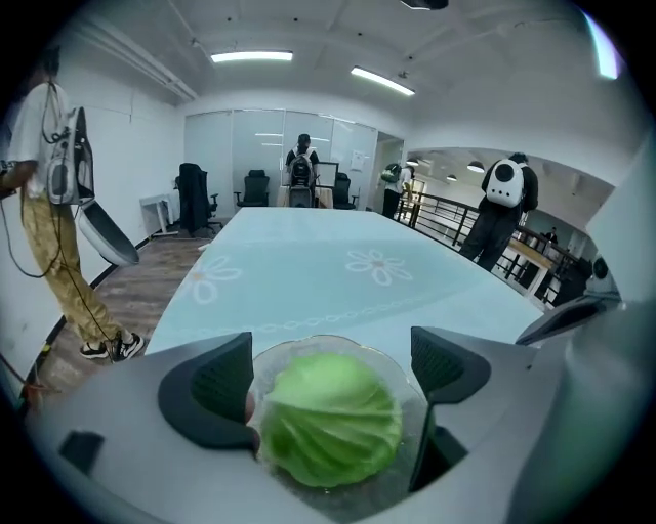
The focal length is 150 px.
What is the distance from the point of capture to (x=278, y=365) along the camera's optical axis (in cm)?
12.1

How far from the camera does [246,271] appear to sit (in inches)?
10.75

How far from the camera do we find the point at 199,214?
184.2 cm

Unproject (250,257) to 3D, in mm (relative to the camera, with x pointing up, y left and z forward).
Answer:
(6, 173, 318)

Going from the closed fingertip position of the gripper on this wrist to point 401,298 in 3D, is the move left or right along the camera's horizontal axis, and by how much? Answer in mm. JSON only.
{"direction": "right", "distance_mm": 116}

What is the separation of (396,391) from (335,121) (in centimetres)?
429.1

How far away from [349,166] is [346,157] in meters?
0.229

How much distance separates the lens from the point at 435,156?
3073 mm

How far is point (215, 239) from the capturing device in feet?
1.230

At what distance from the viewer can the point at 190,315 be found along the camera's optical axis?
166 millimetres

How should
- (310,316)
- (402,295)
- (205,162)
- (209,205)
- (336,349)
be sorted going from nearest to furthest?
(336,349) < (310,316) < (402,295) < (209,205) < (205,162)

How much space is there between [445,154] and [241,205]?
4.635 m

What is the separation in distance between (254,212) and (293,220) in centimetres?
23.1

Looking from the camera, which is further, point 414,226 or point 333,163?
point 414,226

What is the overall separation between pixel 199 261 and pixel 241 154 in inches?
139.11

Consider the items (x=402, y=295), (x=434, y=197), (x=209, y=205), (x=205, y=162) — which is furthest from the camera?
(x=434, y=197)

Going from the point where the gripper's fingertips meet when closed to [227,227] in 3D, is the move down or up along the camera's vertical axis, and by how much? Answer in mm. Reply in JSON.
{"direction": "up", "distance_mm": 165}

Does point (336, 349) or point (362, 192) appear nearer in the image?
point (336, 349)

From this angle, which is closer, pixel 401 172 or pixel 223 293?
pixel 223 293

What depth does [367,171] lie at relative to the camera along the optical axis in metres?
3.645

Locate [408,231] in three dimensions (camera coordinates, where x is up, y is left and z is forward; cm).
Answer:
(12.6, -34.7, 63.4)

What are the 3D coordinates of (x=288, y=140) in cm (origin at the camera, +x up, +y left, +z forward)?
(256.0, 87.7, 277.0)

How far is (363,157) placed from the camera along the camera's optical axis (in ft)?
11.268

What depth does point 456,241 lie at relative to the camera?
2790mm

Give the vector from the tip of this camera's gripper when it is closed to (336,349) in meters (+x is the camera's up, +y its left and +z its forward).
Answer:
(-0.039, 0.001, 0.037)

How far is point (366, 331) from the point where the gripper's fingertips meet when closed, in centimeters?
9.7

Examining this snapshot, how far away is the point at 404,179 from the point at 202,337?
10.936 feet
